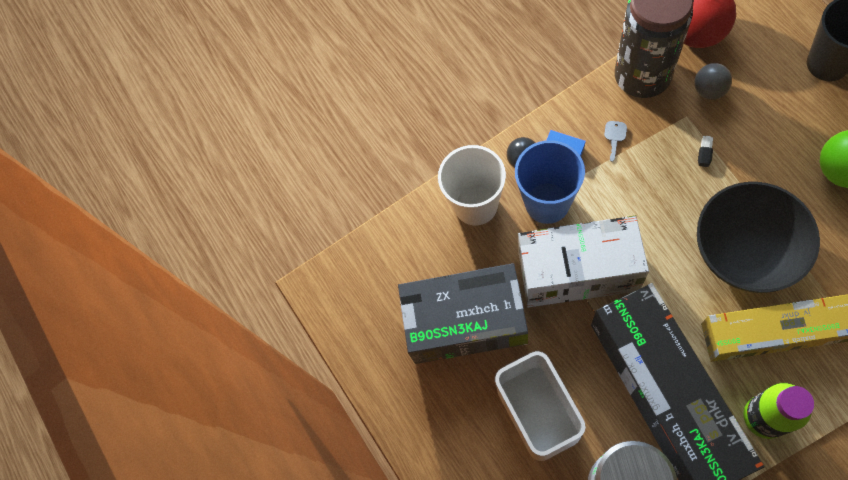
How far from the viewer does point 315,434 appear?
3.379 feet

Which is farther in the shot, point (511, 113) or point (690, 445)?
point (511, 113)

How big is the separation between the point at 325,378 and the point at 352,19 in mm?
808

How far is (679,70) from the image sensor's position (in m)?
1.00

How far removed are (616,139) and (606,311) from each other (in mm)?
241

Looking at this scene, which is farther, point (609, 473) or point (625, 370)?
point (625, 370)

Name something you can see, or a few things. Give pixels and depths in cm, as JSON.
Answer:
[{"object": "box", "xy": [673, 389], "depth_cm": 79.9}, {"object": "ball", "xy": [713, 81], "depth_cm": 94.2}]

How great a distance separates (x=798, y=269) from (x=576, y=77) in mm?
911

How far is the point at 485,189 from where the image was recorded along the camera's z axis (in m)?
0.97

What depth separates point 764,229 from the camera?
907mm

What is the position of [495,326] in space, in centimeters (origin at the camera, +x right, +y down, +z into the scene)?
(7.6, 9.2, 85.0)

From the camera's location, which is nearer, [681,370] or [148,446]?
[148,446]

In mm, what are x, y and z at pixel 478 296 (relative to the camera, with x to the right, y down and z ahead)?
(59, 61, 864)

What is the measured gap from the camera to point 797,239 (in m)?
0.88

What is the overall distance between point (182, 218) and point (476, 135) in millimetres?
640

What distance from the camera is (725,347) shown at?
0.83m

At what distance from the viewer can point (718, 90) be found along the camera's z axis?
3.101ft

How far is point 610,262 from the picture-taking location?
843 mm
